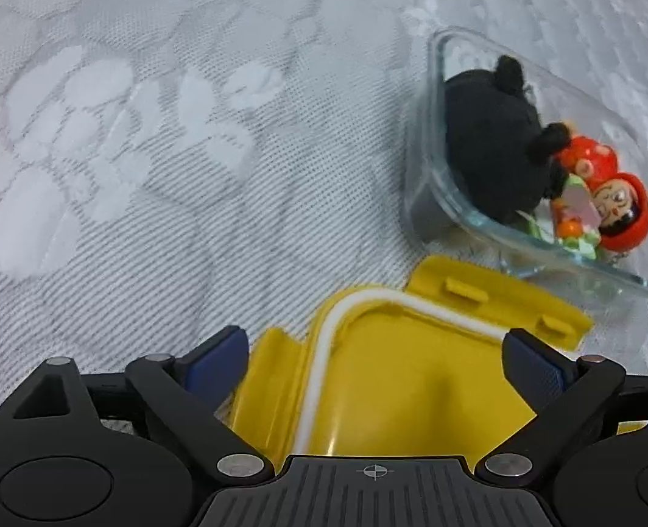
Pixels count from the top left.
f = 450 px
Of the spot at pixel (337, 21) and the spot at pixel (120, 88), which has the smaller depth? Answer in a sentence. It's the spot at pixel (120, 88).
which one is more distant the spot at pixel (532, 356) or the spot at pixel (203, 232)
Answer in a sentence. That would be the spot at pixel (203, 232).
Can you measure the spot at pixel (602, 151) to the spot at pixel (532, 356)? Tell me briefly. Just about 7.7 inches.
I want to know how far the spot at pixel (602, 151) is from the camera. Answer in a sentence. I'd say 9.5 inches.
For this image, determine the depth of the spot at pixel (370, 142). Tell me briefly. Somewhere near 9.5 inches.
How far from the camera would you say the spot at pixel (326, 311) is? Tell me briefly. Looks like 7.5 inches.
